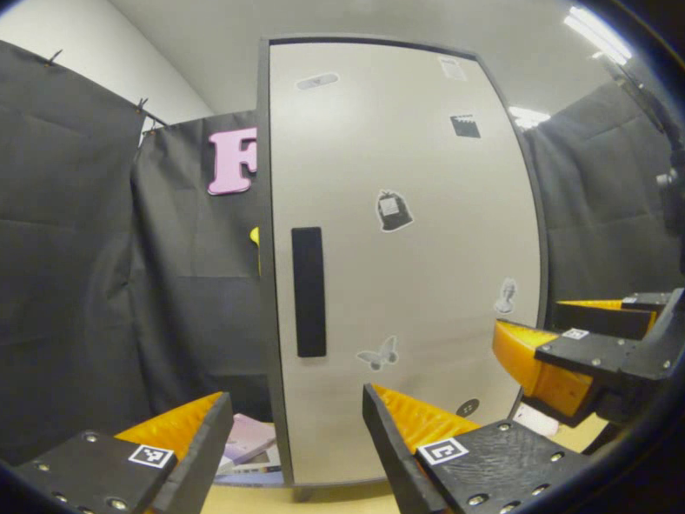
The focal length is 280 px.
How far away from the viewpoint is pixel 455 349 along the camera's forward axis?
333mm

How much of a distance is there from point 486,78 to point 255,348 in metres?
1.060

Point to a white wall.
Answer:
(96,41)

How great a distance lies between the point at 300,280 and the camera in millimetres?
310

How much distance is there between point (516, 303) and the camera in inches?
13.73

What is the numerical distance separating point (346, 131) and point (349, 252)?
0.568 ft

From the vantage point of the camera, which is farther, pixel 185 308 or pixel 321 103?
pixel 185 308

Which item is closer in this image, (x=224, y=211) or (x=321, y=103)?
(x=321, y=103)

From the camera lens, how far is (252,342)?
2.903 feet

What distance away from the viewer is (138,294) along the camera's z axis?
0.818 metres

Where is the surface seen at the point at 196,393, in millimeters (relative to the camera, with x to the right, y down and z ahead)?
(-518, 608, 836)

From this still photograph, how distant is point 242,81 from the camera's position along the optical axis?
215.6cm

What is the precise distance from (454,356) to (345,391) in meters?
0.151

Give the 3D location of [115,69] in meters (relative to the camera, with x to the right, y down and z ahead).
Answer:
(-1.363, -1.382, 0.906)

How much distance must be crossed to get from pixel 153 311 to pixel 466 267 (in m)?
1.010

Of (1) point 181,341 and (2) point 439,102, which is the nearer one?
(2) point 439,102

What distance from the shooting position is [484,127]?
1.140 ft

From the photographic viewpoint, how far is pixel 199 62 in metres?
1.693
